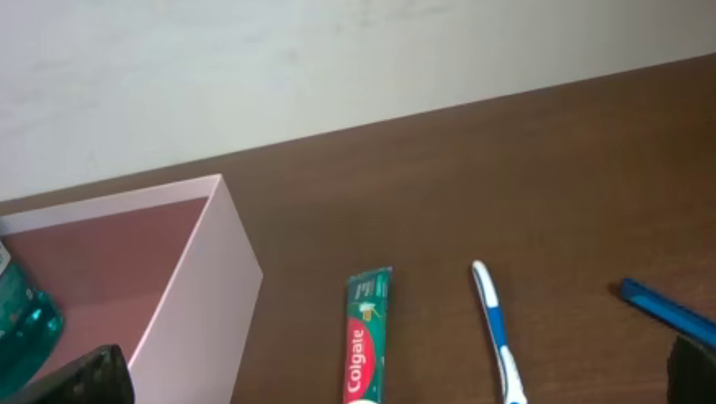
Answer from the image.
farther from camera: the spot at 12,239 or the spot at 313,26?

the spot at 313,26

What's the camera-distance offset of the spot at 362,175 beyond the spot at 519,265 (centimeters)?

16.3 centimeters

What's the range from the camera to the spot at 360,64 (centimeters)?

59.3 centimeters

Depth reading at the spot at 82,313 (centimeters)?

43.2 centimeters

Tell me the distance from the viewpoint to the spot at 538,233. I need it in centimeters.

38.6 centimeters

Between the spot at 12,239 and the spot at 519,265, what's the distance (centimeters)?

36.4 centimeters

